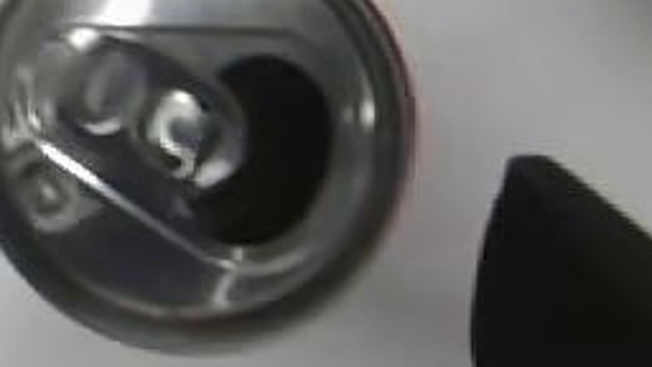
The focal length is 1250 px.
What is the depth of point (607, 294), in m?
0.094
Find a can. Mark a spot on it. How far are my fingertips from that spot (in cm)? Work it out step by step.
Where the fingertips would meet: at (154, 271), depth ≈ 12.1 cm
Can: at (192, 108), depth ≈ 14.6 cm
Ahead = object depth − fingertip depth = 14.6 − 12.1 = 2.5 cm
Right of the fingertips ≈ 0.4 cm
Down from the fingertips ≈ -1.4 cm
Distance = √(ahead² + right² + down²) = √(2.5² + 0.4² + (-1.4)²) = 2.9 cm
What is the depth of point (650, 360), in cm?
8.7
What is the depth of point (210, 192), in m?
0.148
